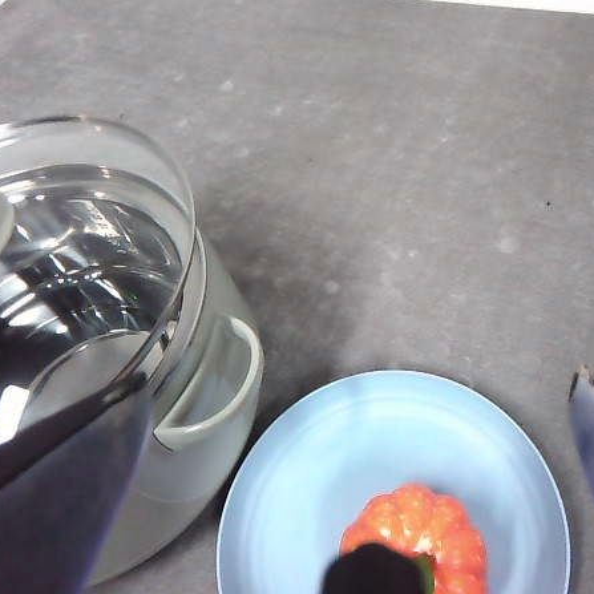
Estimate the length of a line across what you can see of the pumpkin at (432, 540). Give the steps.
Actual size ≈ 6.8 cm
Edge pixels: (363, 510), (487, 564)
Size in pixels = √((487 − 363)² + (564 − 510)²) = 135 px
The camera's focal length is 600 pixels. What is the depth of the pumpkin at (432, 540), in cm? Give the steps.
Distance = focal length × actual size ÷ size in pixels = 600 × 6.8 ÷ 135 = 30.2 cm
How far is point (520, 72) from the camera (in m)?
0.605
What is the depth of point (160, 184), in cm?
36.7
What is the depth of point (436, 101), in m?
0.595
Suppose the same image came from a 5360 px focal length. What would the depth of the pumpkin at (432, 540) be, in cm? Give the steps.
Distance = focal length × actual size ÷ size in pixels = 5360 × 6.8 ÷ 135 = 270.0 cm
